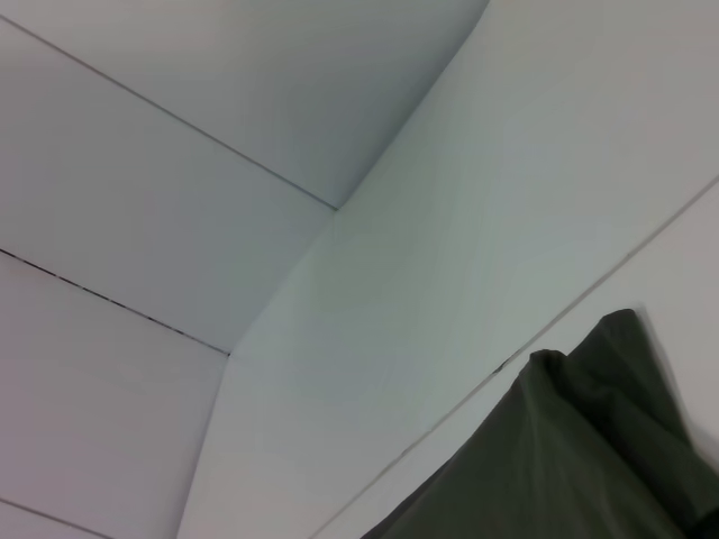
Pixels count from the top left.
> the shirt at column 583, row 449 or the pale wall at column 170, row 225 nearer to camera
shirt
> Which is closer to where the photo was taken from, the surface at column 92, row 322 or the surface at column 624, row 289?
surface at column 624, row 289
> The surface at column 60, row 18 is how far from the camera? In inches, please.
33.4
> What depth does the camera see the surface at column 355, row 506 at? In inches, please.
21.8
> How far back from the lens is the surface at column 654, row 427? In inches, please.
12.4
> The surface at column 404, row 292 or the surface at column 361, row 79: which one is nearer the camera?
surface at column 404, row 292
